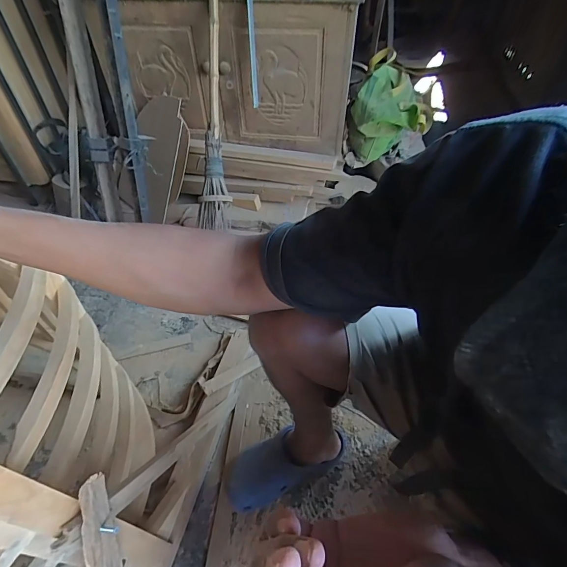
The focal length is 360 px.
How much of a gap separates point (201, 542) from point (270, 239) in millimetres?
643

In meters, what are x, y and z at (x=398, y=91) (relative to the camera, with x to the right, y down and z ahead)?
(0.348, -0.580, 1.074)

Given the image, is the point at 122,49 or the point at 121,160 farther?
the point at 121,160

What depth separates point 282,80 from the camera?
1105 mm

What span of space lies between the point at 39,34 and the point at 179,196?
0.691m

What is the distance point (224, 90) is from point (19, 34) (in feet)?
2.220

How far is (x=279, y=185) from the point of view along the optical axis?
1.223m

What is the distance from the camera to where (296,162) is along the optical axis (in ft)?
3.809

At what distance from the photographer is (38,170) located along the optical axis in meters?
1.312

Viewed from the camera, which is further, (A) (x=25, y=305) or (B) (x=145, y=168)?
(B) (x=145, y=168)

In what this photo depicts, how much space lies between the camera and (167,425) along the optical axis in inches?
32.13

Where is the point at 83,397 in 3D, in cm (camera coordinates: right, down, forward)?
(-28.8, 16.3, 51.1)

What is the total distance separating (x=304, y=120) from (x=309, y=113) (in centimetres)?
2.7

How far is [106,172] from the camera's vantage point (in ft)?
3.855

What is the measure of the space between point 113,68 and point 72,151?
1.037ft

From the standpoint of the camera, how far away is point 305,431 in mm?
710

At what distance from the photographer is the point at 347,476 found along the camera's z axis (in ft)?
2.422

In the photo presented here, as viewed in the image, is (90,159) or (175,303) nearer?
(175,303)

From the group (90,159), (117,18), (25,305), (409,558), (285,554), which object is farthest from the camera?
(90,159)

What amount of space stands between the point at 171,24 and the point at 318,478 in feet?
4.246

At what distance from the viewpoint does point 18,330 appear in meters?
0.394

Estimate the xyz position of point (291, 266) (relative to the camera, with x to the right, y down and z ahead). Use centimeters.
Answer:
(0.7, -1.5, 30.7)

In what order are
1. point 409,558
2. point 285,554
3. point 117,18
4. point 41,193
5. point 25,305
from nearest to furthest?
1. point 285,554
2. point 409,558
3. point 25,305
4. point 117,18
5. point 41,193
